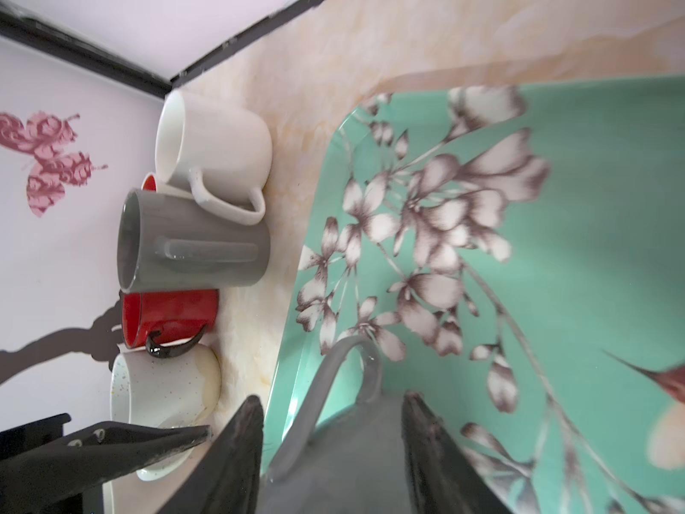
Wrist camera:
Question: After rotating the image 180 degrees, does the dark grey mug at [180, 249] appear to the left of the handle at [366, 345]? Return JSON.
Answer: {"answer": "no"}

Question: Measuring x from the photo's centre, increasing to the left, is the tray at [528, 238]'s horizontal error negative or positive? Return JSON.
Answer: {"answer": "negative"}

Question: If the arm on the image's right takes whichever of the two is further right, which does it take, the dark grey mug at [180, 249] or the handle? Return JSON.
Answer: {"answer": "the handle"}

Question: A rangefinder aimed at the handle accidentally measured the red mug at [163, 318] instead. Is the resulting reading for the handle too high or too low? Return JSON.
Answer: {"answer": "too high"}

Question: If a scanner read this picture from top to bottom, which of the dark grey mug at [180, 249] or the handle would get scanned first? Return JSON.
Answer: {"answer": "the dark grey mug"}

